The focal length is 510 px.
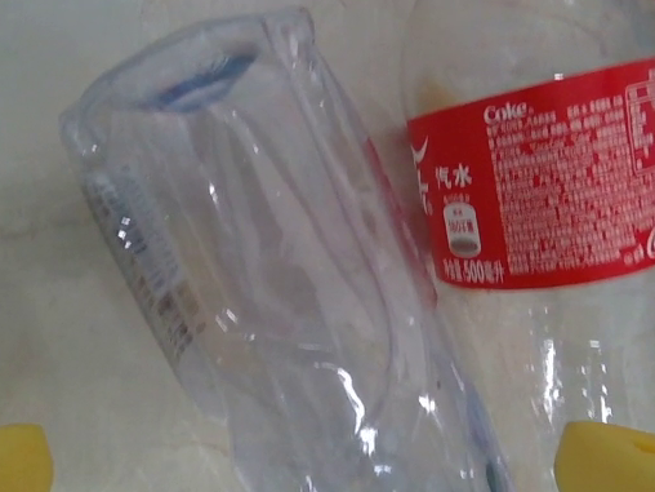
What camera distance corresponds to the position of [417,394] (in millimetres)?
162

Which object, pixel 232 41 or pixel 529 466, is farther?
pixel 529 466

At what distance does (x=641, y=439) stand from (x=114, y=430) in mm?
105

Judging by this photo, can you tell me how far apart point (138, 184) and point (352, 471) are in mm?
103

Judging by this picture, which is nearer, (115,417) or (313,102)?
(115,417)

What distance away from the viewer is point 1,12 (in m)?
0.10

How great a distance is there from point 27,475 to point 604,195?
12.5cm

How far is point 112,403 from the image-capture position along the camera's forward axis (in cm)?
11.3

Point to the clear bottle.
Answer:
[280, 336]

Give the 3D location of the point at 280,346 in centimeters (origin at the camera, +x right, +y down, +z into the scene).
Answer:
(-1.3, 2.7, 13.6)

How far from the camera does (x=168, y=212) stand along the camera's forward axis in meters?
0.12

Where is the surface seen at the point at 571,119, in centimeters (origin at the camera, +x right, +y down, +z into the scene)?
(5.1, -2.6, 10.9)

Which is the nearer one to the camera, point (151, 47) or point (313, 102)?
point (151, 47)

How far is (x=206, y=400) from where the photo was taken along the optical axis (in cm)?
12.5

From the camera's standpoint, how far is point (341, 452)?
0.15 metres

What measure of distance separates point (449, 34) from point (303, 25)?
1.54 inches

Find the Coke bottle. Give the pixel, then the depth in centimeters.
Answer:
(551, 193), 11.3 centimeters

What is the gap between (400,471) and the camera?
0.16 metres

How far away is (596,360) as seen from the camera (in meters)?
0.21
